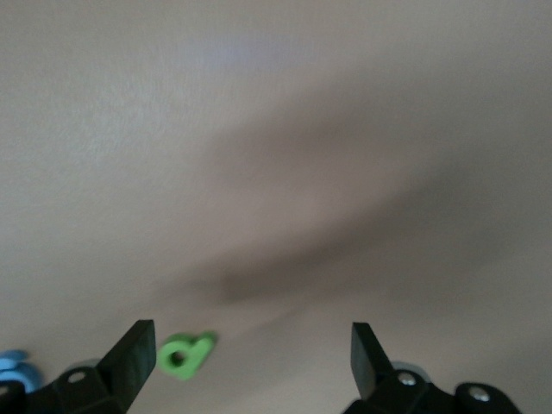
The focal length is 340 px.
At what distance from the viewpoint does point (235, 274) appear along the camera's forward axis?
0.189m

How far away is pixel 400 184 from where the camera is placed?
17.6 centimetres

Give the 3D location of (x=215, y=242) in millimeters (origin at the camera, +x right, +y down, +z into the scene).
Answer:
(-35, 19, 184)

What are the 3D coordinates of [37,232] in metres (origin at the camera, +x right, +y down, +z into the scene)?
(-0.133, 0.013, 0.183)

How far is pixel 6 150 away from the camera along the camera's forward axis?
171 millimetres

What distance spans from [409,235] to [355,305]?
51 mm

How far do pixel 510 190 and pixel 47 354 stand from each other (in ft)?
0.932

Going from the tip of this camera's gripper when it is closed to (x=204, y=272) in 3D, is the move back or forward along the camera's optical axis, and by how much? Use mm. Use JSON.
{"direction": "forward", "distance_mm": 25}

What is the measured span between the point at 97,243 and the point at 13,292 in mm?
61

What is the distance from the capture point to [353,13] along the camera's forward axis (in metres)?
0.156

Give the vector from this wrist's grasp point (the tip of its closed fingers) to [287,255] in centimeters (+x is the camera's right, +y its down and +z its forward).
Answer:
(1.6, -3.3, 2.2)

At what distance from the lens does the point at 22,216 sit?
18.0 centimetres

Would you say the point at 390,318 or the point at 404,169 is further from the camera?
the point at 390,318

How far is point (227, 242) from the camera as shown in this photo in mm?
184

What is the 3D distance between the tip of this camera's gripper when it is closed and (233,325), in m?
0.038

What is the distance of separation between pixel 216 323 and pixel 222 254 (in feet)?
0.147

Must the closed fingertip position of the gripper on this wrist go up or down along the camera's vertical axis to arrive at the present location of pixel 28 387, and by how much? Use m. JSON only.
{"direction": "down", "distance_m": 0.047}

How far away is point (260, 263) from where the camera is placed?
18.7 cm

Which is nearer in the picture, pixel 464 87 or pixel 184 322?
pixel 464 87

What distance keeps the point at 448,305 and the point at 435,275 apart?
0.022 meters

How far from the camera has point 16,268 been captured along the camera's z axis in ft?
0.616

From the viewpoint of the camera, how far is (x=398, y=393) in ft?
0.320

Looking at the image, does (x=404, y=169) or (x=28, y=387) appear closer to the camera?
(x=404, y=169)

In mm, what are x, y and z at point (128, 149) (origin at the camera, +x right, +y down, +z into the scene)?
(-77, -30, 172)

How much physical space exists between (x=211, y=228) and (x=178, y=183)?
3.0 cm
